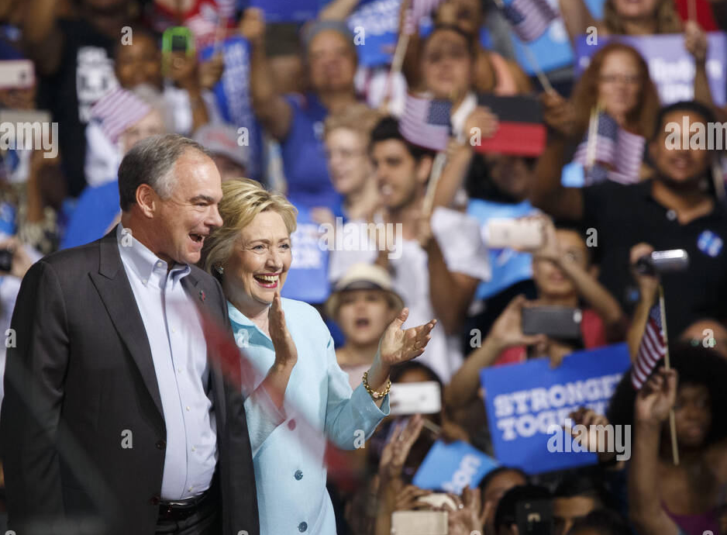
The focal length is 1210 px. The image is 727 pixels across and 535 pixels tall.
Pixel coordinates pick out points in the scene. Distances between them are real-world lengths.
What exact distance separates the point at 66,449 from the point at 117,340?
25cm

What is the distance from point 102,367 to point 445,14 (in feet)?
9.91

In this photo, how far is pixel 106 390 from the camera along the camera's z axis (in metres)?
2.59

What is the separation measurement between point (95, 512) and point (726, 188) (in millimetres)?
3361

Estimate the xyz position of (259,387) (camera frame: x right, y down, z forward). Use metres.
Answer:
(-0.23, 0.27, 2.72)

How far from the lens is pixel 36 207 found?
4869 millimetres

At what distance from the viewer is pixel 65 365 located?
2593 millimetres

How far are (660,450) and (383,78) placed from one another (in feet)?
6.27

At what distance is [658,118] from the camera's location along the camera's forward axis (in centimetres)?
508

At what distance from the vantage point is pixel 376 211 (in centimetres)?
491

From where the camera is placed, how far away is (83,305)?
2.61 metres

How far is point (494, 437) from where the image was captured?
4.77 m

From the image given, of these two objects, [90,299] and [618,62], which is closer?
[90,299]

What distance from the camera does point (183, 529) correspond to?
2.64 m

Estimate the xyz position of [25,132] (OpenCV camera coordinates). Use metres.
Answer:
(-1.36, -0.54, 4.87)

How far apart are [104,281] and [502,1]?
310 cm

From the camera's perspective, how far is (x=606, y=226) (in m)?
4.94

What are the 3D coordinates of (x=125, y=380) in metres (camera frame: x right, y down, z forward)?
(-0.51, 0.24, 2.60)

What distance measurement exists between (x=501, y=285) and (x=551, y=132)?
0.69 metres

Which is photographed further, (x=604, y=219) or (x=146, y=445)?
(x=604, y=219)

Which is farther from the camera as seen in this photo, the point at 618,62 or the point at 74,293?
the point at 618,62
